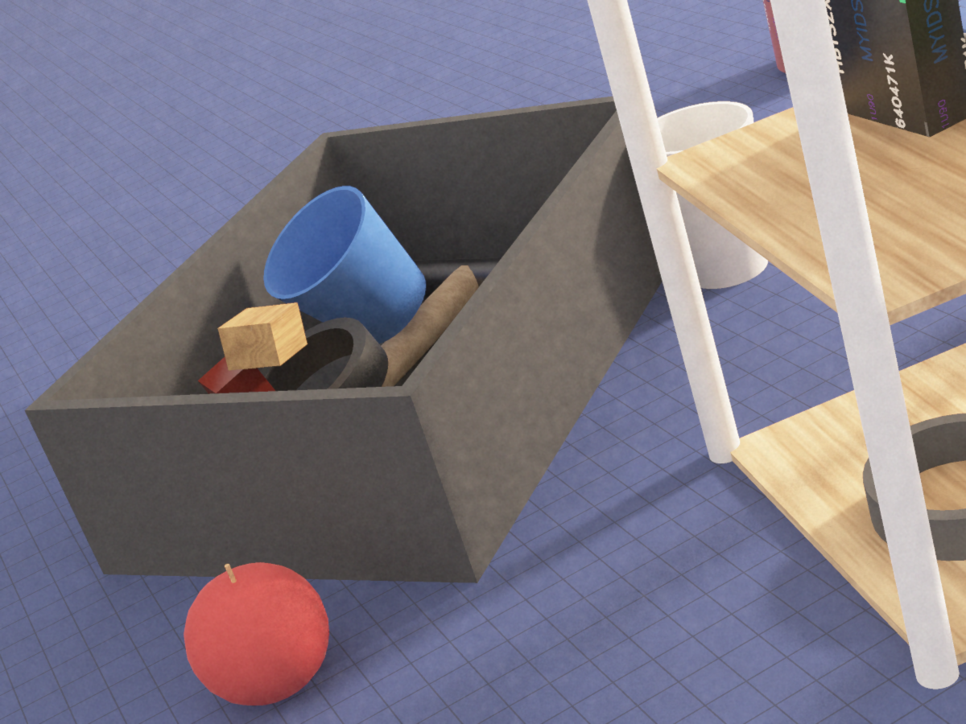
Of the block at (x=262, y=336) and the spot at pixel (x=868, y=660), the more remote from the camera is the block at (x=262, y=336).
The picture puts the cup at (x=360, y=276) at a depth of 42.6 in.
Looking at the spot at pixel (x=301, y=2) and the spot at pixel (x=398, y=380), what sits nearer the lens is the spot at pixel (x=398, y=380).
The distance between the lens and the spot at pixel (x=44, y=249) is 62.4 in.
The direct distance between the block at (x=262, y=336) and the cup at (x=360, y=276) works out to 4.3 in.
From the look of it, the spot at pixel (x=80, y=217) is 64.5 in from the camera.
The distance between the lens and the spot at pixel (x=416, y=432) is 33.8 in.
